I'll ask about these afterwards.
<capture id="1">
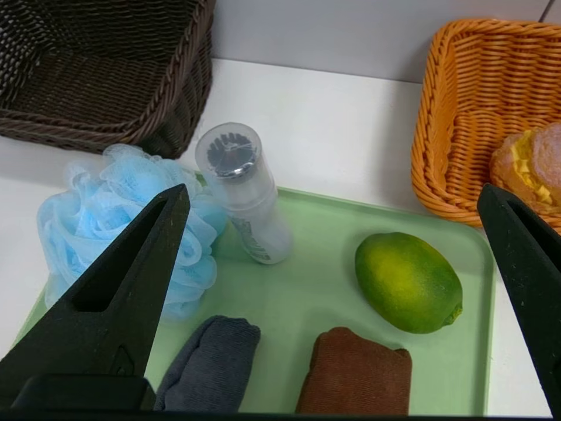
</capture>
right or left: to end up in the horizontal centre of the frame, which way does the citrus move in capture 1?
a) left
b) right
a

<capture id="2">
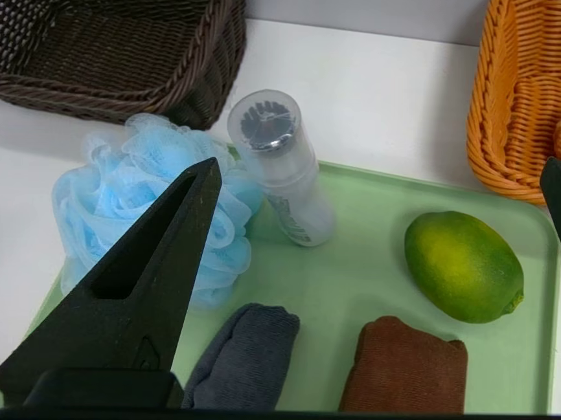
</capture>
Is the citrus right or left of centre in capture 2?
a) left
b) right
b

